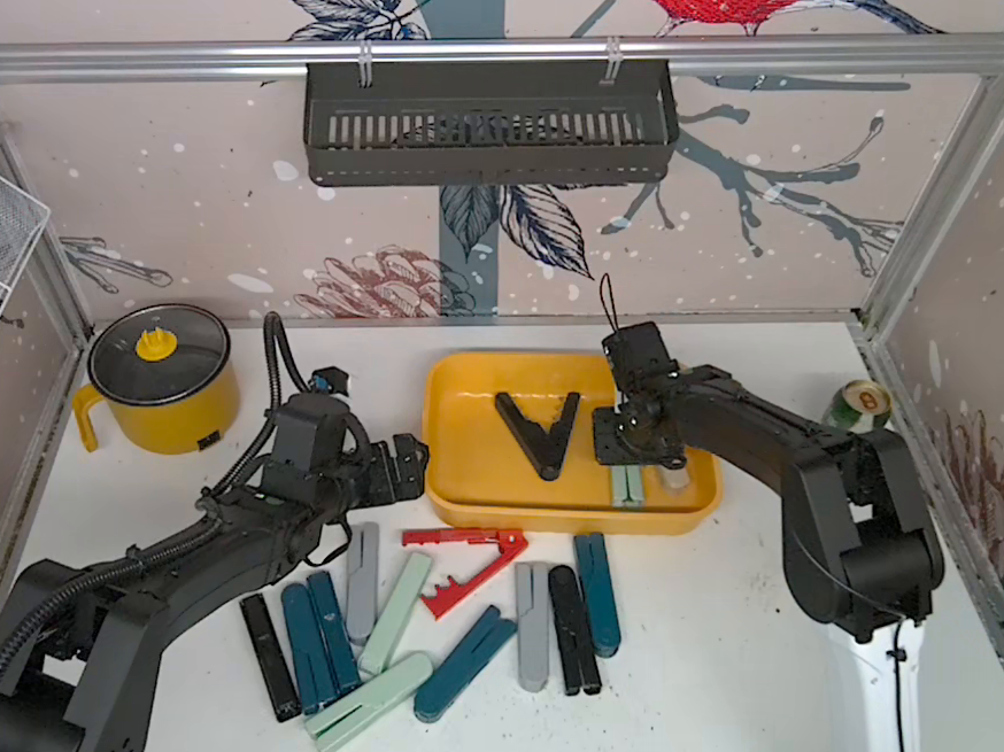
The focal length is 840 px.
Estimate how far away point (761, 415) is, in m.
0.70
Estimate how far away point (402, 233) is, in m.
1.17
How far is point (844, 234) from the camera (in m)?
1.17
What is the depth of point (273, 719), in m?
0.86
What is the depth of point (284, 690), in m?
0.88
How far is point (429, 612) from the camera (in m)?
0.93
